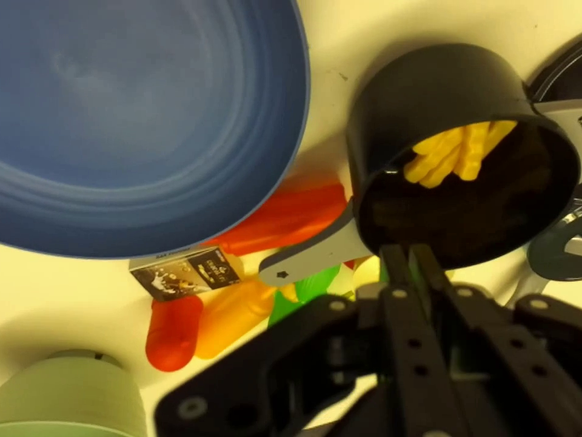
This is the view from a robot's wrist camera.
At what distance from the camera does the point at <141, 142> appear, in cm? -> 28.6
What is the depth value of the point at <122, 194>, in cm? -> 30.8
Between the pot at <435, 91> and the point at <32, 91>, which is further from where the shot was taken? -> point at <32, 91>
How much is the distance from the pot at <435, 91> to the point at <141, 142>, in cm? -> 18.0
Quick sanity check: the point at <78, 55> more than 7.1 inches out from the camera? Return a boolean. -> True
